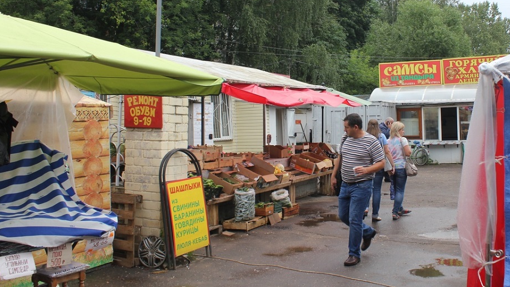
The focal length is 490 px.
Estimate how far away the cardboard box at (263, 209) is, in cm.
849.2
